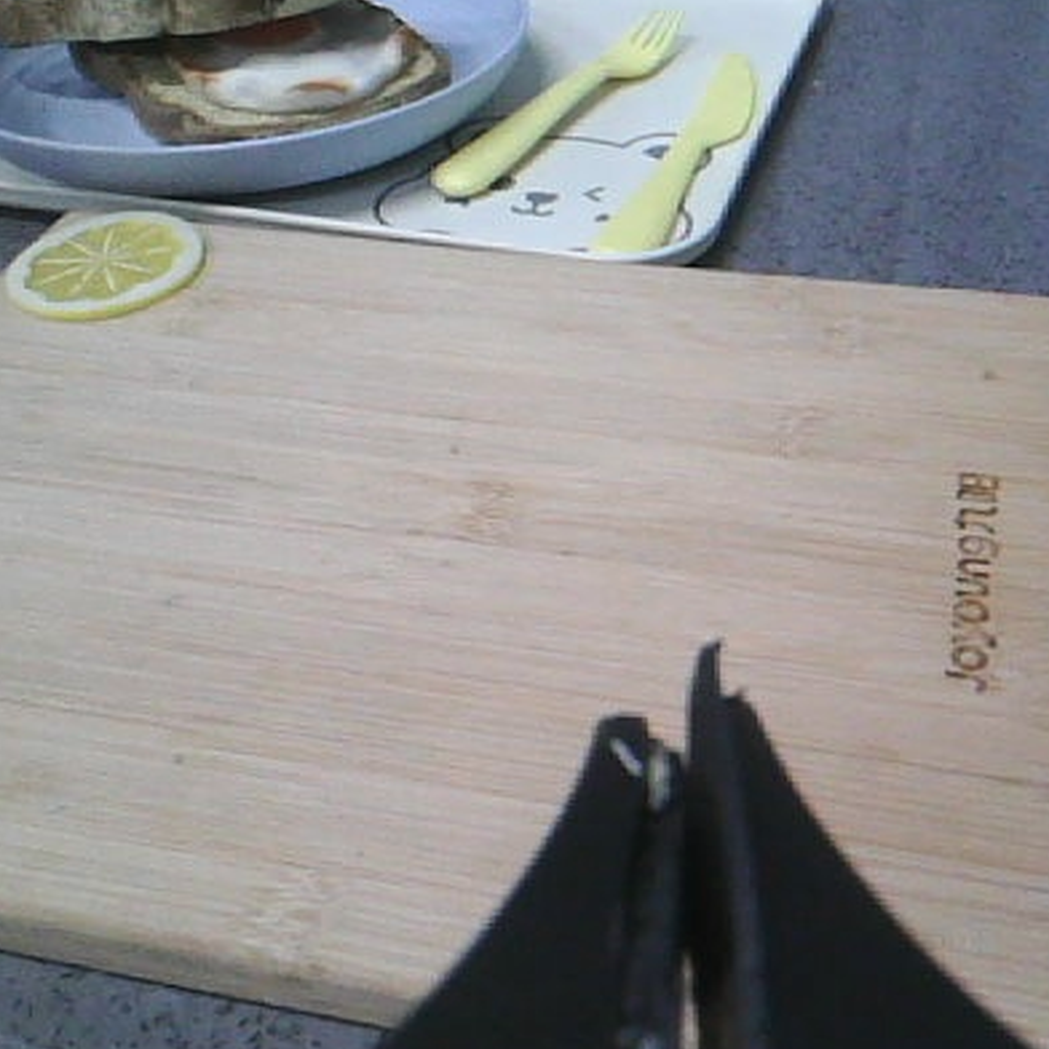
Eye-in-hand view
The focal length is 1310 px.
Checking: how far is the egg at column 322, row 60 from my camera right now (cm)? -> 46.9 centimetres.
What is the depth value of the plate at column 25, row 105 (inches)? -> 19.9 inches.
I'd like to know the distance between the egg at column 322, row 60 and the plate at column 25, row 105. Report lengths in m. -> 0.128 metres.
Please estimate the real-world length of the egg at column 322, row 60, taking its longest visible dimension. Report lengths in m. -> 0.076 metres.
